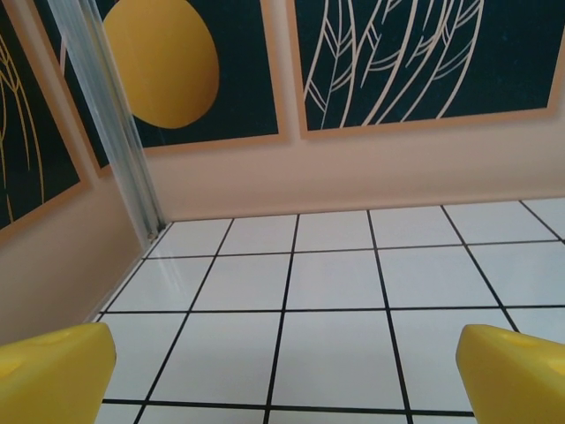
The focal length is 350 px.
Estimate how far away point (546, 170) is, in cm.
47.8
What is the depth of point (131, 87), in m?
0.502
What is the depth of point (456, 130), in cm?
47.0
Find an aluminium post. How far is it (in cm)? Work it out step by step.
Location: (106, 124)
Edges: (95, 124), (130, 111)
Span in the image = √((130 - 95)² + (124 - 111)²) = 37 px
True span ≈ 5.3 cm
Depth = focal length · true span / span in the image = 350 · 5.3 / 37 = 50.1 cm
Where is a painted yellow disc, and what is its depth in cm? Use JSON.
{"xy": [162, 57], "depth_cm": 47.6}
